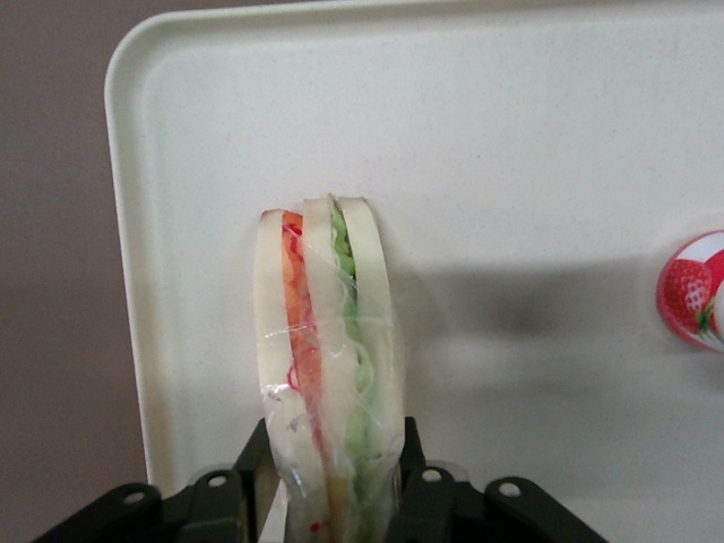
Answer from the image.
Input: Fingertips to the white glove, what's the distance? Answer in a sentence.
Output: I don't see any white glove in this image.
Input: Where in the image can you see the tray?
Output: (509, 136)
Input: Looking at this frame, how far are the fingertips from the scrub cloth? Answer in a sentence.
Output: This photo doesn't show any scrub cloth.
